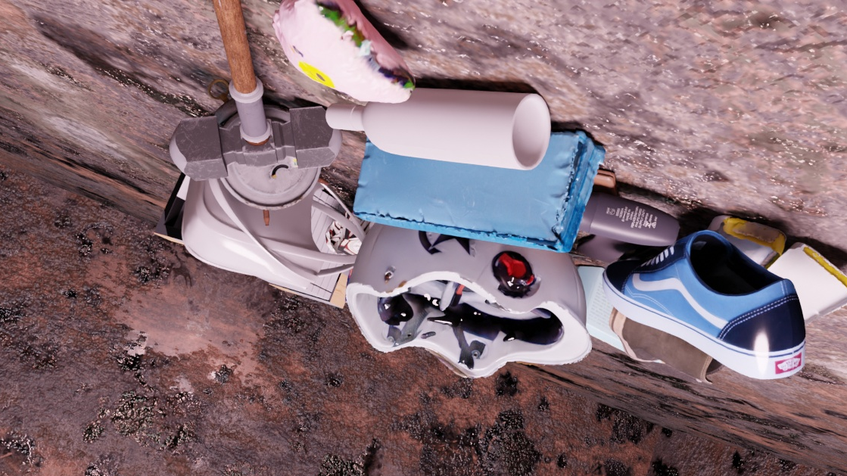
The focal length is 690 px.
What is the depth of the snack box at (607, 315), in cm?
91.7
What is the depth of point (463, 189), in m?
0.548
